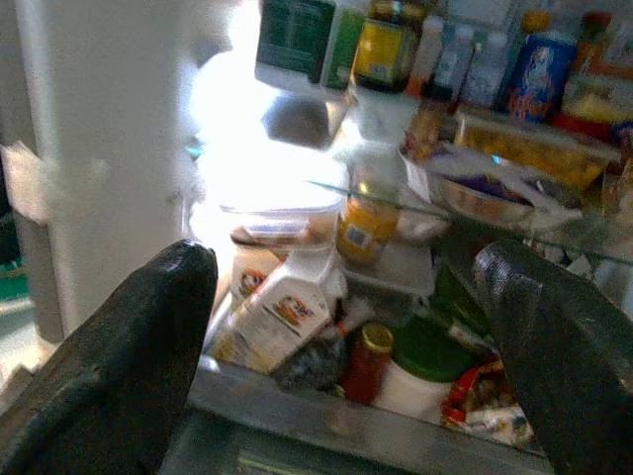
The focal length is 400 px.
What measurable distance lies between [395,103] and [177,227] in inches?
10.54

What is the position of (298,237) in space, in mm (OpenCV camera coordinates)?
(-16, 3, 408)

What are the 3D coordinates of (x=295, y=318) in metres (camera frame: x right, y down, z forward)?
(-0.019, 0.086, 0.409)

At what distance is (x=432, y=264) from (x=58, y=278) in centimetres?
38.6

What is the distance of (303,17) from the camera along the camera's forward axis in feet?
0.967

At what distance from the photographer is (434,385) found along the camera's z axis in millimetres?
428

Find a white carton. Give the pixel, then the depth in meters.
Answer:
[282, 311], 0.410 meters

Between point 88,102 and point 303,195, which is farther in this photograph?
point 303,195

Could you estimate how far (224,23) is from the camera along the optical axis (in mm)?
346

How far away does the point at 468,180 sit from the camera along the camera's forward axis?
0.313 meters

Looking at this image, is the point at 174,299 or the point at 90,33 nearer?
the point at 174,299

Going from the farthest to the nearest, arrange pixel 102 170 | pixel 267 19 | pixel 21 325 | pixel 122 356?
pixel 21 325, pixel 267 19, pixel 102 170, pixel 122 356

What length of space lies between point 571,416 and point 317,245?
0.355m

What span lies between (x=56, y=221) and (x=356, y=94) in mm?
323

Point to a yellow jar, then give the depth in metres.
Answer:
(365, 228), 0.454 metres

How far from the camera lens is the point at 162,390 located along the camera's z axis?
0.071 meters

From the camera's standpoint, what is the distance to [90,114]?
0.760ft

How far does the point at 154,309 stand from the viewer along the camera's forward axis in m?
0.067

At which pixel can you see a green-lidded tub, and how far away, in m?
(425, 361), 0.432 m

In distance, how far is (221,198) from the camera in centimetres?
40.4
